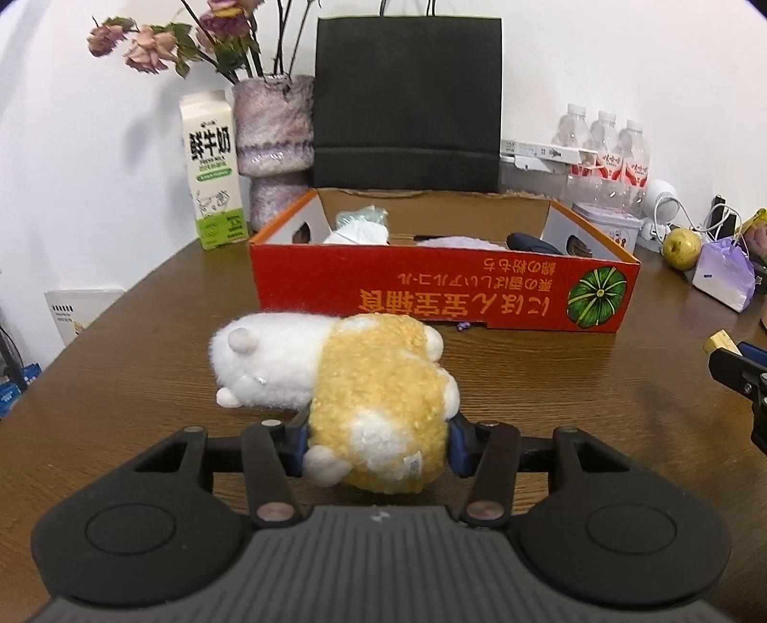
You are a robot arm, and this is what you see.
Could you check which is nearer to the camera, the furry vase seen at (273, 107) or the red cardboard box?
red cardboard box
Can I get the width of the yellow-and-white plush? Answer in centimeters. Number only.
5.2
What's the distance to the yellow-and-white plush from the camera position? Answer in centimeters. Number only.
11.6
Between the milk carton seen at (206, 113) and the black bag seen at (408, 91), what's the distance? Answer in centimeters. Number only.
27.8
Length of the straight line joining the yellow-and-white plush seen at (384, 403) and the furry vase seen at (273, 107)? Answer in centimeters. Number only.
45.7
